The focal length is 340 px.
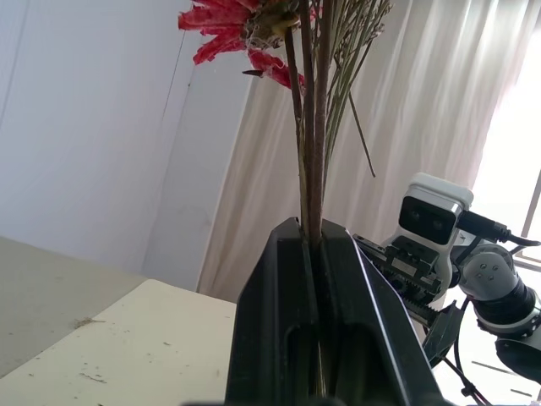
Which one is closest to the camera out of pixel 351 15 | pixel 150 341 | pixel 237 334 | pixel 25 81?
pixel 237 334

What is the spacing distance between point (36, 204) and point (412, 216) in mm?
903

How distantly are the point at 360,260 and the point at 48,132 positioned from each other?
0.944 m

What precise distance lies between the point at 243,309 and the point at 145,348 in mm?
451

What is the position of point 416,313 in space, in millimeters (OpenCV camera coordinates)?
(111, 82, 253)

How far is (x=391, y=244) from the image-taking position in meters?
0.266

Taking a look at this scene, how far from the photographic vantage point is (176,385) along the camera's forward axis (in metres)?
0.390

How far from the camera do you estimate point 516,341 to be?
339 millimetres

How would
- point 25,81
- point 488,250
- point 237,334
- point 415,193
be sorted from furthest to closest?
point 25,81
point 488,250
point 415,193
point 237,334

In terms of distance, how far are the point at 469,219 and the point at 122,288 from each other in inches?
23.14

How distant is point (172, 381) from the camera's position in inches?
15.63

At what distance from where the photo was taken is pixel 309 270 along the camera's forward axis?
0.069 metres

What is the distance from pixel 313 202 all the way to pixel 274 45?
55mm

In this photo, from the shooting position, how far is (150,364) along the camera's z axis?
417 millimetres

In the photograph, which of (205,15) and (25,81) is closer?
(205,15)

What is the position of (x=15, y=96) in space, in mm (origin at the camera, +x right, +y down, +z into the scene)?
(-546, -237, 702)

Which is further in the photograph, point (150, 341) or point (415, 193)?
point (150, 341)

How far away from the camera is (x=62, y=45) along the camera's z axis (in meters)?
0.776

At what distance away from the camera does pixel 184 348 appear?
1.567 feet

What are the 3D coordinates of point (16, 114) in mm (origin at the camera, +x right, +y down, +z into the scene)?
(-554, -201, 716)

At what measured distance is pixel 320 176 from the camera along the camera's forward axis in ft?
0.247

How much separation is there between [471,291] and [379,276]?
340mm
